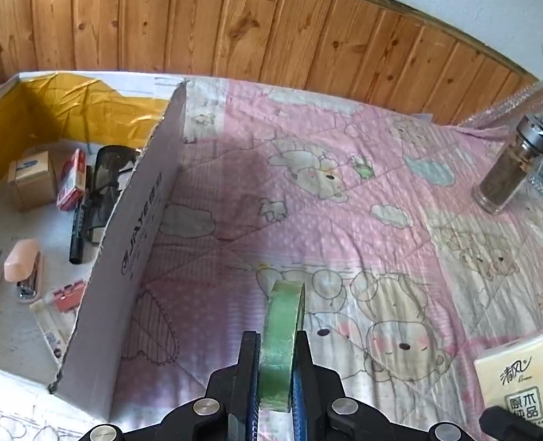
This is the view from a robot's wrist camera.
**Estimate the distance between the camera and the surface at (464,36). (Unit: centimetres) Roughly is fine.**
roughly 54 centimetres

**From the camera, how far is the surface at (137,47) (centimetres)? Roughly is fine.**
roughly 53 centimetres

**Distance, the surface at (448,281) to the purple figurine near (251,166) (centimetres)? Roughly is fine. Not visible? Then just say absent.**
absent

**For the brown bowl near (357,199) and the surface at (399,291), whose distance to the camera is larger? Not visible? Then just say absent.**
absent

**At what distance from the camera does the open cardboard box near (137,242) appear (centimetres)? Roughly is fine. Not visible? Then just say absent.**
roughly 25 centimetres

